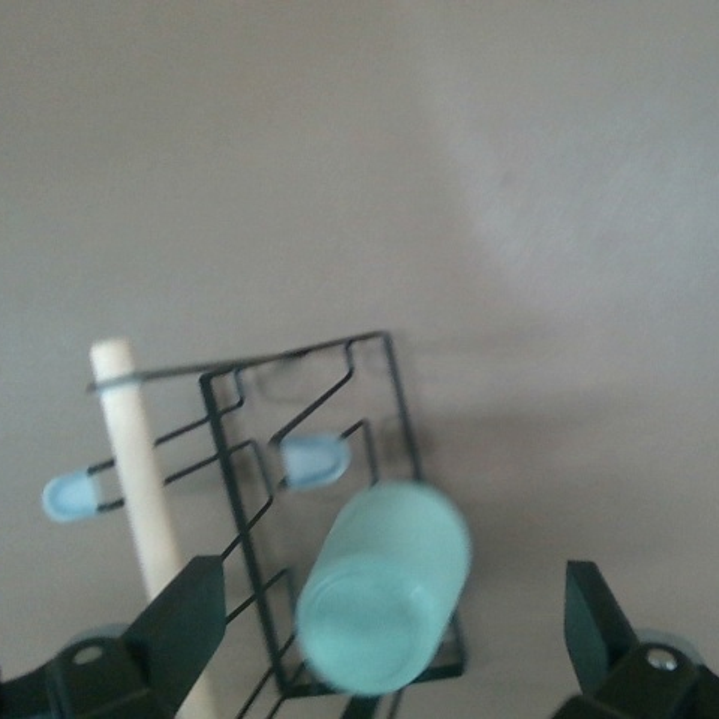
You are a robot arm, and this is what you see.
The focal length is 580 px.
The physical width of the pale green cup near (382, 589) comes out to 60 millimetres.
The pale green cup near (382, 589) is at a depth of 219 millimetres.
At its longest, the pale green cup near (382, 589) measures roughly 106 millimetres.
